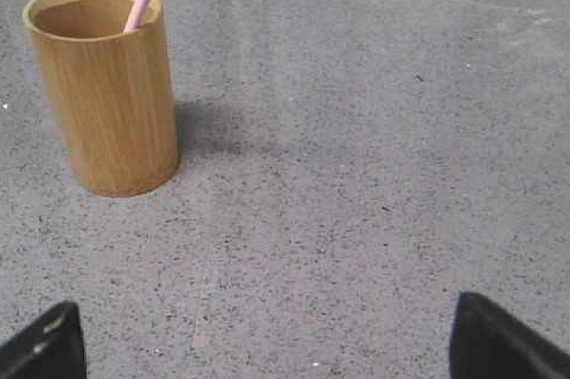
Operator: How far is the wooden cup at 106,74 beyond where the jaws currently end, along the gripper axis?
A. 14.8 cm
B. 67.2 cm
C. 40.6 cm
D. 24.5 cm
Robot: D. 24.5 cm
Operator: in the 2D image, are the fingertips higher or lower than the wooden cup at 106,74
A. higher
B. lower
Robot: B. lower
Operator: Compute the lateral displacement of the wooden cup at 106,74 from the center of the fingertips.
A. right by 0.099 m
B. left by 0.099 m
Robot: B. left by 0.099 m
